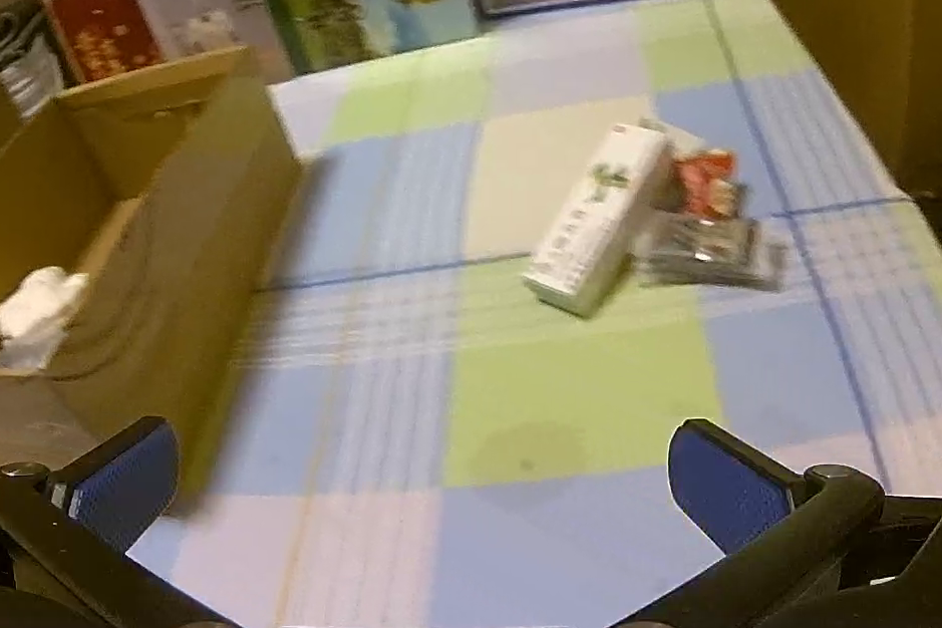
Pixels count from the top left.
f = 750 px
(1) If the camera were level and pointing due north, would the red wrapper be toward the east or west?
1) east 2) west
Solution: 1) east
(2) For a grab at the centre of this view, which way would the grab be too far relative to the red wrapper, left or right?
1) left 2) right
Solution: 1) left
